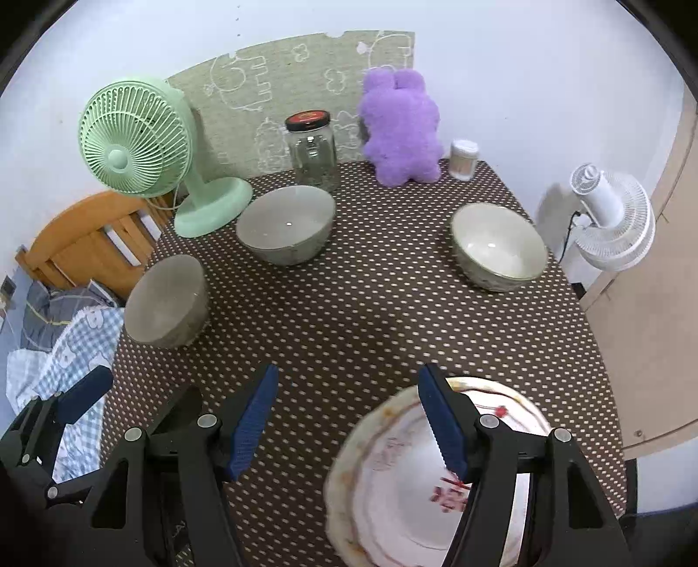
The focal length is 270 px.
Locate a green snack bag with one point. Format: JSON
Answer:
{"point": null}
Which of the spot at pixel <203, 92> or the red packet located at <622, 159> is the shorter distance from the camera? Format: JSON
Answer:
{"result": null}
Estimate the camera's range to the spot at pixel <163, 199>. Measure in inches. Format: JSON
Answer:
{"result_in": 18.6}
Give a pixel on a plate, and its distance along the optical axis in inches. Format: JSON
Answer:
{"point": [406, 480], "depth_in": 7.1}
